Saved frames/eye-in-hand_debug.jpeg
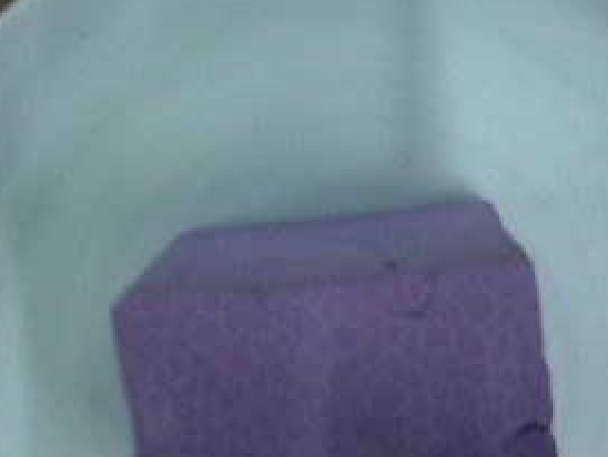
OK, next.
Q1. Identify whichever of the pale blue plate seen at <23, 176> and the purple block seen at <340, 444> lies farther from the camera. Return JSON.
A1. {"estimate": "pale blue plate"}

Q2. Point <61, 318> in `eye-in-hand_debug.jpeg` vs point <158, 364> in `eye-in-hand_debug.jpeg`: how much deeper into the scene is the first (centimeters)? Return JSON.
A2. {"estimate_cm": 5.4}

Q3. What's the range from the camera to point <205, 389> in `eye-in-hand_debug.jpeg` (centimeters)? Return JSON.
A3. {"estimate_cm": 16.8}

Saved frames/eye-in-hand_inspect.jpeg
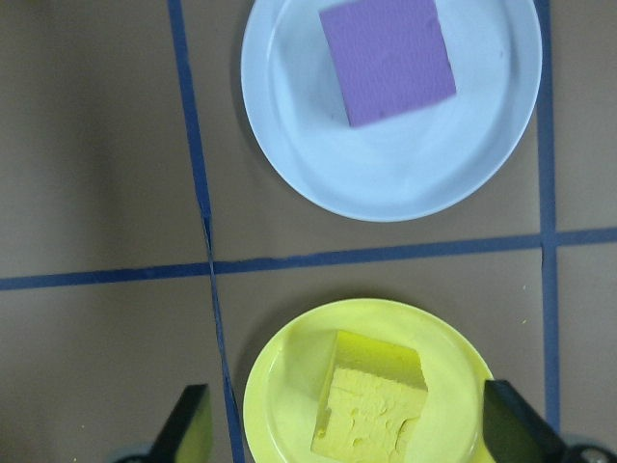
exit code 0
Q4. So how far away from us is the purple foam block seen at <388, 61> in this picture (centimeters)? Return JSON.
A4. {"estimate_cm": 23.5}

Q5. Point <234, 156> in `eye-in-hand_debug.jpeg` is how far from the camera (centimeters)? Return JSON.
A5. {"estimate_cm": 21.4}

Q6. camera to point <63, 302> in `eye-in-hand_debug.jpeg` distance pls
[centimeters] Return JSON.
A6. {"estimate_cm": 22.1}

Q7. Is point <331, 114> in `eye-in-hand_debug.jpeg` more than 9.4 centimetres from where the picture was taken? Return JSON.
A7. {"estimate": true}

